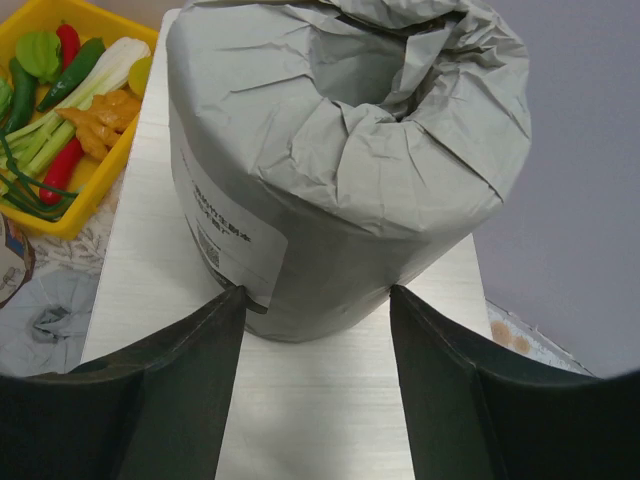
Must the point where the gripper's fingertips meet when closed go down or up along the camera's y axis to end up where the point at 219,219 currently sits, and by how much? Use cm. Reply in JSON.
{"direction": "up", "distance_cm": 2.6}

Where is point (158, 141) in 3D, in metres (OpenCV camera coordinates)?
(-0.088, -0.056, 0.212)

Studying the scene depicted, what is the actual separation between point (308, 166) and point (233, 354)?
0.235 feet

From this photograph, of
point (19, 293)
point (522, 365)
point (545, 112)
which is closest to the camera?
point (522, 365)

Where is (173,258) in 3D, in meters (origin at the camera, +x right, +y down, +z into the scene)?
(-0.070, 0.007, 0.187)

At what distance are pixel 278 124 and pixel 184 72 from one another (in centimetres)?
2.6

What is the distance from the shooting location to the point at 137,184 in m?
0.198

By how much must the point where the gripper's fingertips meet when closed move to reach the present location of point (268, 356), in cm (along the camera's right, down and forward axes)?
(-2.2, 3.2, 3.0)

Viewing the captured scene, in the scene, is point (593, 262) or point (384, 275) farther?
point (593, 262)

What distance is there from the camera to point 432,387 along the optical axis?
93mm

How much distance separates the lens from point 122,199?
19.3 centimetres

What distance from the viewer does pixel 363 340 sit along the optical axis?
0.194m

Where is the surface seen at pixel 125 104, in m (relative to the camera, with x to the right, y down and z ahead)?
(-0.295, -0.212, 0.590)

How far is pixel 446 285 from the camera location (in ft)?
0.720

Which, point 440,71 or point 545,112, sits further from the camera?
point 545,112

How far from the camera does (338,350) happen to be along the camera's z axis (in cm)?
18.9

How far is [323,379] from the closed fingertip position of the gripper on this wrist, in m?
0.054

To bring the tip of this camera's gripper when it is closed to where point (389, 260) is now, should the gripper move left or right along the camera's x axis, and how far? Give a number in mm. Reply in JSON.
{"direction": "right", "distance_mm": 20}

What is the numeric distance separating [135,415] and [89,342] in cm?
12.3

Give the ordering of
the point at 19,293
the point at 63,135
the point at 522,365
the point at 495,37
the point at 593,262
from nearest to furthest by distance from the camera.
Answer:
the point at 522,365 < the point at 495,37 < the point at 19,293 < the point at 593,262 < the point at 63,135

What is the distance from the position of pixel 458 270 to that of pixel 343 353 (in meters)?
0.086

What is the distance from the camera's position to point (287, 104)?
94 mm

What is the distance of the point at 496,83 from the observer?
109mm

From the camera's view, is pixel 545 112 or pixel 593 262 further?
pixel 593 262

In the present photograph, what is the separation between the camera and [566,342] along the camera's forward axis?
62.2cm

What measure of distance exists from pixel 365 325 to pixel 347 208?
121 millimetres

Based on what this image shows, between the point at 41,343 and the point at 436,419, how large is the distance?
40.1 centimetres
